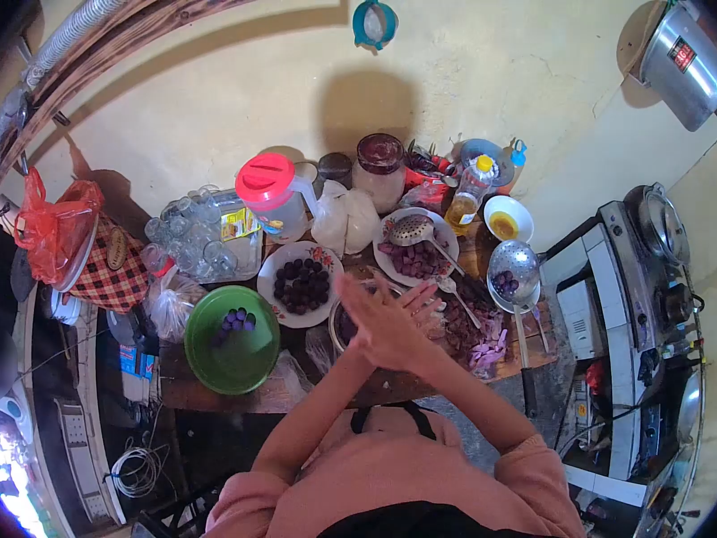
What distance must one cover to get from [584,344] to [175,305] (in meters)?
1.914

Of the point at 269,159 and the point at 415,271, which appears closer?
the point at 269,159

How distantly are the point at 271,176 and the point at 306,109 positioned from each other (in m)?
0.176

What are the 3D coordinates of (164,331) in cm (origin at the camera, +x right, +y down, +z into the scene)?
(-50.2, 16.0, 57.1)

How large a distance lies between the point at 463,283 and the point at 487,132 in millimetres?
400

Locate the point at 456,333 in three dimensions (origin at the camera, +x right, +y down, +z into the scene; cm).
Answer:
(22.2, 14.6, 58.7)

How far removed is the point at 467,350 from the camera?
58.5 cm

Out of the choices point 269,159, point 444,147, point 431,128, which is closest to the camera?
point 269,159

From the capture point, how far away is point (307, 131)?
1.906 feet

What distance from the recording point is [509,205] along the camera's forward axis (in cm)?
66.3

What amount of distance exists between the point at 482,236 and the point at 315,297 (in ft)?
1.549

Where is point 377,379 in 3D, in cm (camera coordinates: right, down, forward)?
(4.3, 25.1, 59.1)

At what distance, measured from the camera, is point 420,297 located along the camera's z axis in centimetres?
43.1

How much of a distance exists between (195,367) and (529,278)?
82.6 centimetres

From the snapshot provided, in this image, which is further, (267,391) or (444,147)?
(444,147)

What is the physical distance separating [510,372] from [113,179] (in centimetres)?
164.5

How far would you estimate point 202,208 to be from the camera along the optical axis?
2.300 feet

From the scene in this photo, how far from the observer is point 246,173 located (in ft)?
1.665

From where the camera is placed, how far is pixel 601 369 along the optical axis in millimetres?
1067

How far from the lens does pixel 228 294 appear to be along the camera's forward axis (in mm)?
620

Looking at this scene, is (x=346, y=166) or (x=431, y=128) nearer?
(x=431, y=128)

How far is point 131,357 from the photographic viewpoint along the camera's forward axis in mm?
921

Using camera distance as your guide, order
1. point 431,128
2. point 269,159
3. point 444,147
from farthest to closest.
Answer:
point 444,147 > point 431,128 > point 269,159
